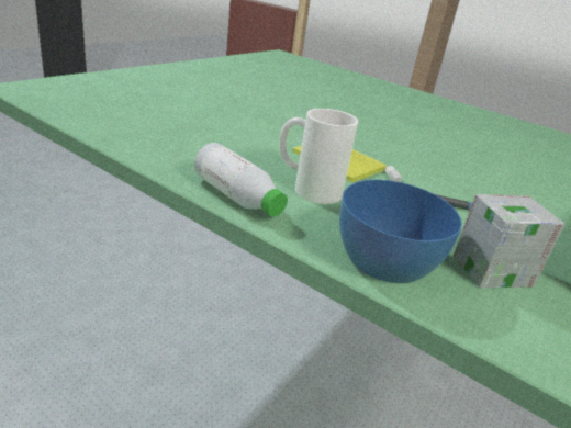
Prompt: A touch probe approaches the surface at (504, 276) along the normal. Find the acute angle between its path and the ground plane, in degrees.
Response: approx. 0 deg

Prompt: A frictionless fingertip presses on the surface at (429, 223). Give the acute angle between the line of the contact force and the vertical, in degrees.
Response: approx. 76 deg

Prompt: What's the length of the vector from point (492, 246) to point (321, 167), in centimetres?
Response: approx. 21.7 cm

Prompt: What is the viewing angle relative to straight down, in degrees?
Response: approx. 59 deg

